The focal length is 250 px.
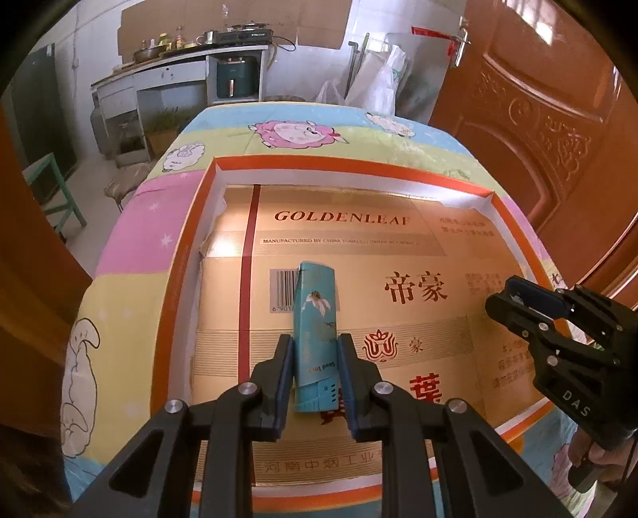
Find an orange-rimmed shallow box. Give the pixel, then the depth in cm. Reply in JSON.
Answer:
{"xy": [187, 255], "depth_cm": 13.1}

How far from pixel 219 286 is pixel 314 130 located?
10.70 inches

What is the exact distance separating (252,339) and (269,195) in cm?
12.4

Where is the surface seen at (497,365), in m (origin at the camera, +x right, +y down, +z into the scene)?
(0.132, 0.064, 0.135)

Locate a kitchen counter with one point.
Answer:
(179,67)

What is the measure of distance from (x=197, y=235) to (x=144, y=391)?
0.340 ft

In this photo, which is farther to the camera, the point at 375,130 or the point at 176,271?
the point at 375,130

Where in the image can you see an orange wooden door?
(538,99)

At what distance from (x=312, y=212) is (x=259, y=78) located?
1.512m

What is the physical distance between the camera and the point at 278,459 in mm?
96

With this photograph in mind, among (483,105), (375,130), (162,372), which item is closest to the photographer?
(162,372)

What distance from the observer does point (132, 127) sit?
108.8 cm

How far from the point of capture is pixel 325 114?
350 millimetres

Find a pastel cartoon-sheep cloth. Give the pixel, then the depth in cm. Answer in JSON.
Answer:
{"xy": [287, 132], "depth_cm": 28.9}

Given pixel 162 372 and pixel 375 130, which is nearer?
pixel 162 372

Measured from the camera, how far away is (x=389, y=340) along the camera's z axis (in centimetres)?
13.7

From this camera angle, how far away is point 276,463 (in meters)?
0.095

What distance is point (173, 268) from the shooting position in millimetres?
114

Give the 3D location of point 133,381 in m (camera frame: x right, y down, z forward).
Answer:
(-0.105, 0.059, 0.101)

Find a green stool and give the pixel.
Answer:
(65, 190)

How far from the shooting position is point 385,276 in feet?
0.524

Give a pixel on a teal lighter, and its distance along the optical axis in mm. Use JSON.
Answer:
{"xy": [314, 318], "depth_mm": 123}

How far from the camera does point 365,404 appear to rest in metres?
0.074
